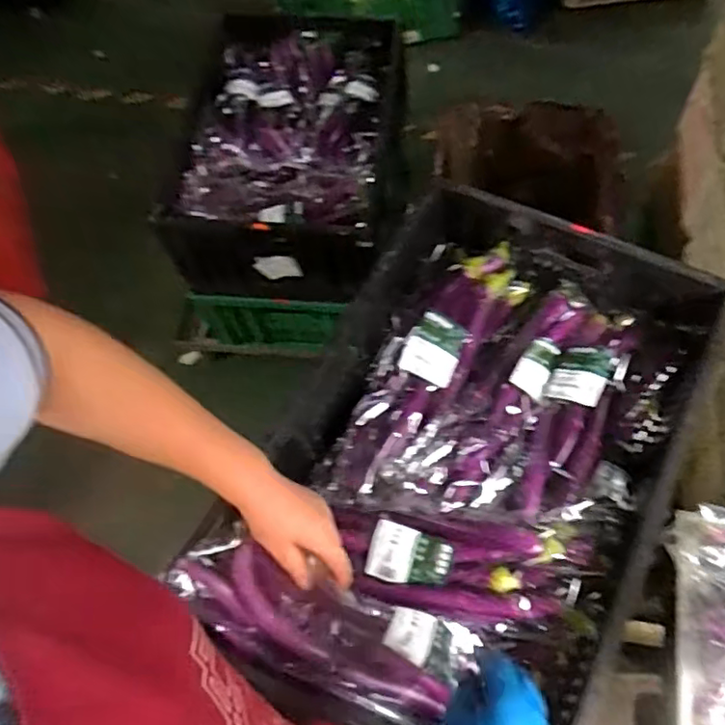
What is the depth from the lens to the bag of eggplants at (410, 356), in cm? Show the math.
Edge pixels: (509, 242), (324, 494)
Physical size across the view ≈ 38.6 cm
Size in the image = sqrt((509 - 324)^2 + (494 - 242)^2) = 313 px
Focal length ≈ 600 px
Distance from the camera = focal length * physical size / size in the image = 600 * 38.6 / 313 = 74.0 cm
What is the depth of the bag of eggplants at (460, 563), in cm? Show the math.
Edge pixels: (339, 534), (591, 558)
Physical size across the view ≈ 24.7 cm
Size in the image = sqrt((591 - 339)^2 + (558 - 534)^2) = 253 px
Distance from the camera = focal length * physical size / size in the image = 600 * 24.7 / 253 = 58.6 cm
